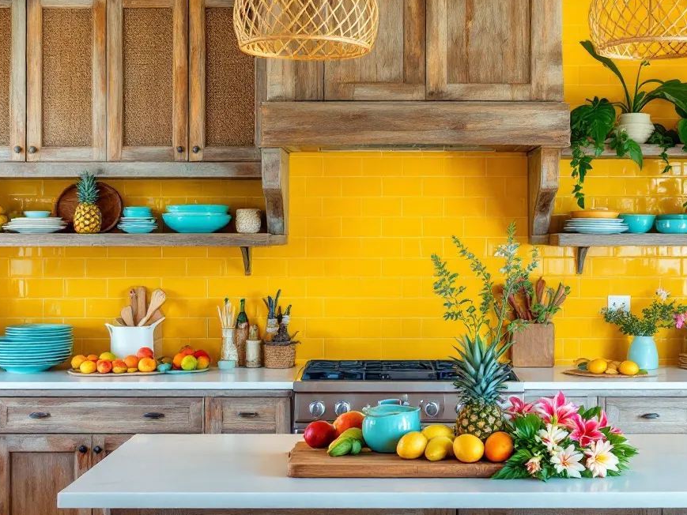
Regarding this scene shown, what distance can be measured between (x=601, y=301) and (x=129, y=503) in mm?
3274

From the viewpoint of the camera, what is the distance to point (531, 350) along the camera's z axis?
467 cm

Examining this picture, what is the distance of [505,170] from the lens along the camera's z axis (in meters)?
4.82

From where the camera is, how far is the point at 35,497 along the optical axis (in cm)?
419

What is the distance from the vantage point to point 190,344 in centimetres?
488

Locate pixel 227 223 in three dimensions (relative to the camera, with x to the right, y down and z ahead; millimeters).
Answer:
(-596, -176, 4654)

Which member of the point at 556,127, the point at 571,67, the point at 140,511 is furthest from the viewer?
the point at 571,67

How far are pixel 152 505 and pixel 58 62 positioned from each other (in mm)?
2990

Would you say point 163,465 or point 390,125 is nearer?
point 163,465

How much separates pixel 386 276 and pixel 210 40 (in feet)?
4.97

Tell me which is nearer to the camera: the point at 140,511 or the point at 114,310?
the point at 140,511

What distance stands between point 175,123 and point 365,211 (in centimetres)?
109

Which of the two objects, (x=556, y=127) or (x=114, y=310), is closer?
(x=556, y=127)

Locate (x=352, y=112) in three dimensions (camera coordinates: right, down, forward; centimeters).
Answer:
(4, -65, 404)

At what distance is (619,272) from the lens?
4821mm

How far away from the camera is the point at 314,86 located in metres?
4.10

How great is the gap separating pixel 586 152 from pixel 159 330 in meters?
2.41

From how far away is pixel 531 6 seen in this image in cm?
405

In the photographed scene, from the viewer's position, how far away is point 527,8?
406 cm

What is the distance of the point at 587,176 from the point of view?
481cm

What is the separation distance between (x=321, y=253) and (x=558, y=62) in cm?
162

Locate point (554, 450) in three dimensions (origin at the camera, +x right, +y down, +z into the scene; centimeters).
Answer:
(54, 50, 227)

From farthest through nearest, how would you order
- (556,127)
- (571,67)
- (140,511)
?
1. (571,67)
2. (556,127)
3. (140,511)
